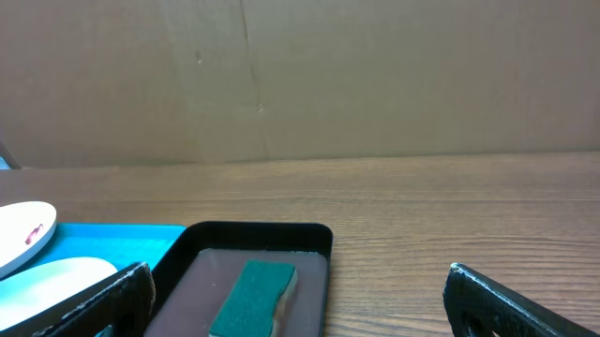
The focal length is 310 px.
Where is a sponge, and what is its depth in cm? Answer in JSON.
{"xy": [250, 314], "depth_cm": 26.9}
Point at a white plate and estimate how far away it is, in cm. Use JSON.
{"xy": [40, 286], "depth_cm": 36.1}
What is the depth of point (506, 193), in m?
0.449
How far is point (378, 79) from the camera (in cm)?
54.3
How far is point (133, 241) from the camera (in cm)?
43.4
